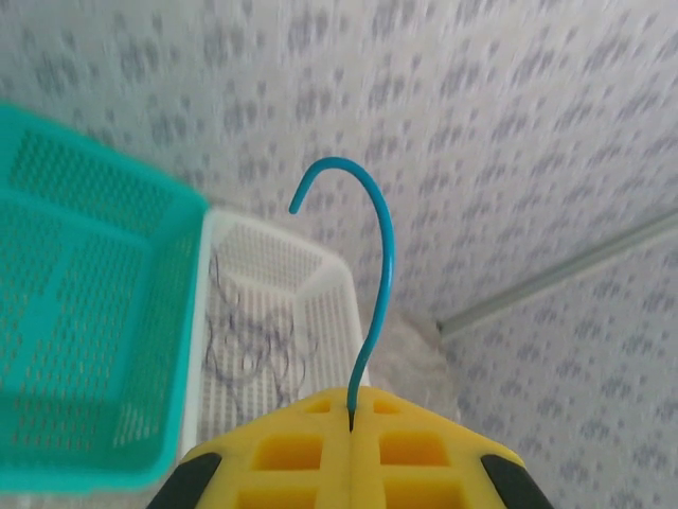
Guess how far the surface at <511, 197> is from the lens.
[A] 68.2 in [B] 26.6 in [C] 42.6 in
[B]
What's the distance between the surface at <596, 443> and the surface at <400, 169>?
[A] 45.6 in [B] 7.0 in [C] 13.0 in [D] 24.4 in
[D]
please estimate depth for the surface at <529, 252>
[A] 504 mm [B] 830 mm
[B]
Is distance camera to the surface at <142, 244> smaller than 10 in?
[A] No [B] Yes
[A]
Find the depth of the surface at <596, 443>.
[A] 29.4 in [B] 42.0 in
[A]
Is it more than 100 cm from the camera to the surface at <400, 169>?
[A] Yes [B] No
[B]
